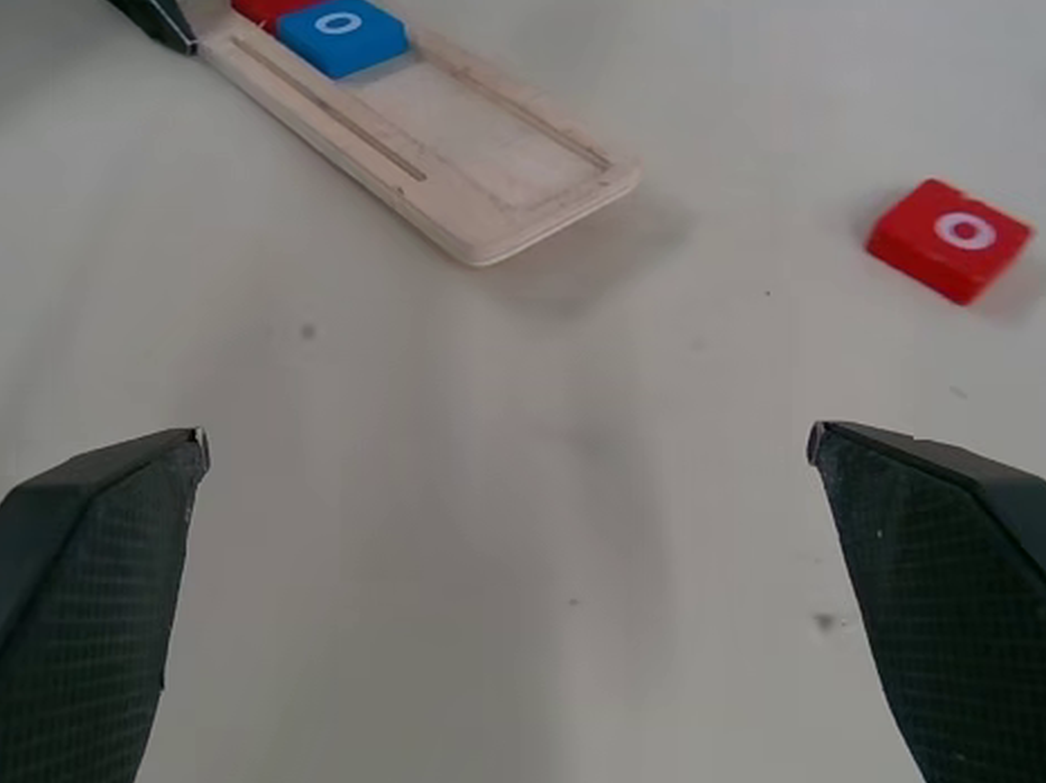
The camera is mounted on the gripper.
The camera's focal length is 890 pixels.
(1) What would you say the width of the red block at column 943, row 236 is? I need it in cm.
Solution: 3.1 centimeters
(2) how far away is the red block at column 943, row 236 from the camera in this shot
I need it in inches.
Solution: 9.0 inches
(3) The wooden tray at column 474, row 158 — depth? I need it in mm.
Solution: 259 millimeters
